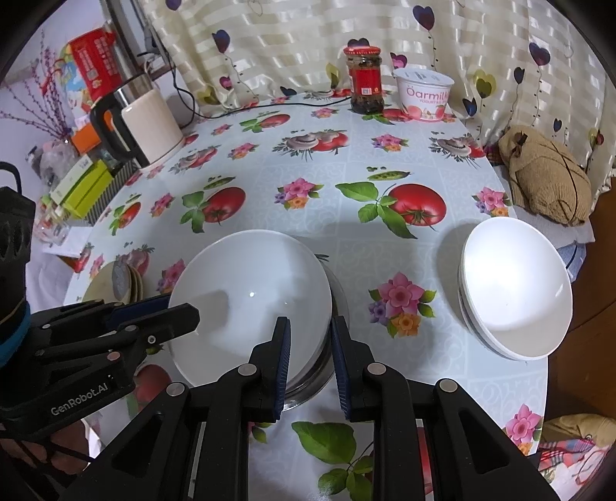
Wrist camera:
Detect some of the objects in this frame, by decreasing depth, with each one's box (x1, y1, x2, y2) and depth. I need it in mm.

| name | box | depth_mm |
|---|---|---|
| white electric kettle | [90, 73, 183, 168] | 378 |
| pink white yogurt cup | [393, 67, 454, 122] | 288 |
| glass jar with red lid | [344, 46, 384, 114] | 282 |

